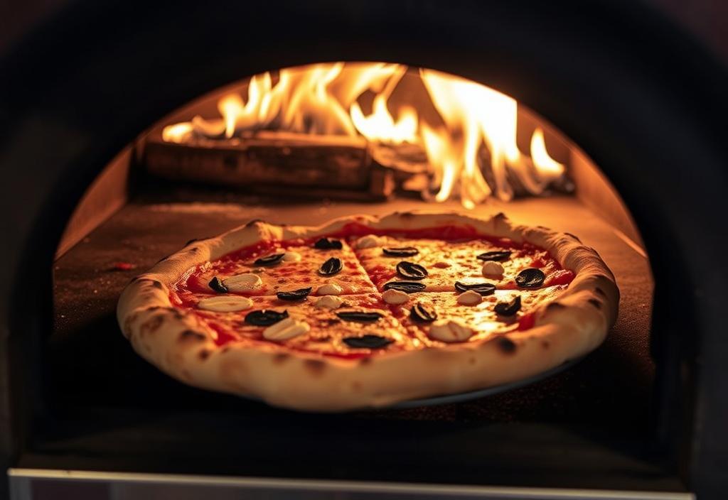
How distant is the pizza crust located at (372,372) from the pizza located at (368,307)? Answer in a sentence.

The estimated distance from the pizza crust located at (372,372) to the pizza located at (368,307) is 14.3 cm.

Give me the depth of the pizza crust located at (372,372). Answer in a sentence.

The camera sees the pizza crust located at (372,372) at a depth of 71.2 cm.

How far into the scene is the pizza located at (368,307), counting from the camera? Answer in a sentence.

From where the picture was taken, the pizza located at (368,307) is about 85.2 cm away.

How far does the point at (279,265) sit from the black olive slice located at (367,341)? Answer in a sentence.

Taking depth into account, the black olive slice located at (367,341) and the point at (279,265) are 19.5 cm apart.

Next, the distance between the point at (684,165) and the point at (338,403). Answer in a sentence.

The real-world distance between the point at (684,165) and the point at (338,403) is approximately 21.4 cm.

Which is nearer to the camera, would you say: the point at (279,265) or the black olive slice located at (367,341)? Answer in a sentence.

In the comparison between the point at (279,265) and the black olive slice located at (367,341), the closer to the camera is the black olive slice located at (367,341).

